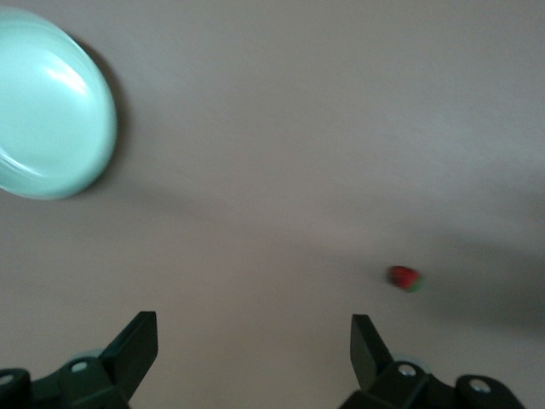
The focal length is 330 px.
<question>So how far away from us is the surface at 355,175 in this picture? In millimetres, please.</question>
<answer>411 mm</answer>
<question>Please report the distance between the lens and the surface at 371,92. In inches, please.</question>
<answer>15.4 in</answer>
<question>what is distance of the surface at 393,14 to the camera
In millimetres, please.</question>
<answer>372 mm</answer>
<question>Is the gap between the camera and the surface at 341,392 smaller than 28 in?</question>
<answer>yep</answer>
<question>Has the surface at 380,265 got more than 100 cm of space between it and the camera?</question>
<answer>nope</answer>
